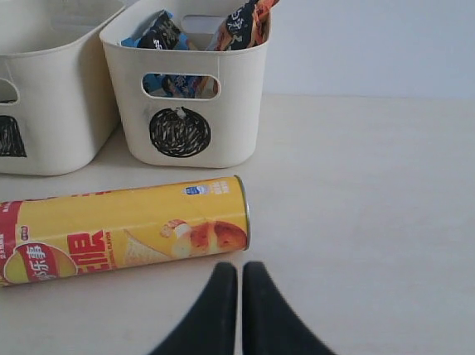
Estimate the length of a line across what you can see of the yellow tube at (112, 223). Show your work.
True size ≈ 6.4 cm
Edges: (109, 191), (117, 269)
Apparent size = √((117 − 109)² + (269 − 191)²) = 78 px
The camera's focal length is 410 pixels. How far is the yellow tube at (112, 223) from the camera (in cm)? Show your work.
Depth = focal length × true size ÷ apparent size = 410 × 6.4 ÷ 78 = 33.6 cm
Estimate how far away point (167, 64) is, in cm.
39.5
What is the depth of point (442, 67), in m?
0.627
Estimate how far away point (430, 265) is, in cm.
36.4
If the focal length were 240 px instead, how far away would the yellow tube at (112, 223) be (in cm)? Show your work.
Depth = focal length × true size ÷ apparent size = 240 × 6.4 ÷ 78 = 19.7 cm
